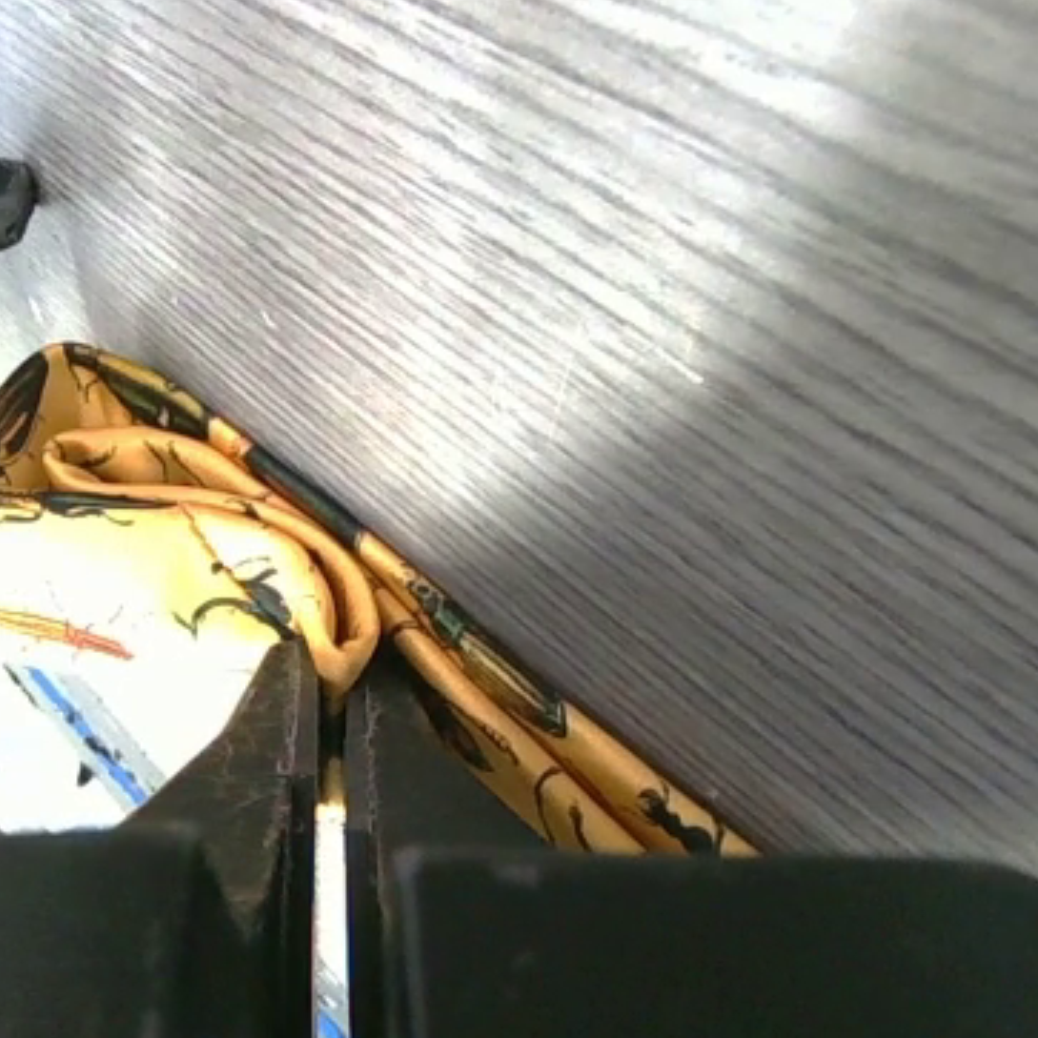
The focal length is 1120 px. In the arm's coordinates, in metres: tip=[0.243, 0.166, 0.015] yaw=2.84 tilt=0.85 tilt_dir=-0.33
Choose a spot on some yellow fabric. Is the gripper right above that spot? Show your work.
Yellow fabric: pixel (110, 521)
Spot straight below the gripper: (387, 645)
Gap right in the picture ≈ -0.030 m
Gap up in the picture ≈ 0.017 m
Picture right, in the arm's axes = (cos(yaw), sin(yaw)) = (cos(2.84), sin(2.84)) = (-0.955, 0.297)
Picture up, in the arm's axes = (-sin(yaw), cos(yaw)) = (-0.297, -0.955)
Move = gap right × picture right + gap up × picture up = -0.030 × (-0.955, 0.297) + 0.017 × (-0.297, -0.955) = (0.024, -0.025) m
Target = tip + move = (0.243, 0.166) + (0.024, -0.025) = (0.267, 0.141) m
Length of the move = √(0.024² + (-0.025)²) = 0.035 m
Lined up (within 0.02 m)? 0.035 ≥ 0.02, so no
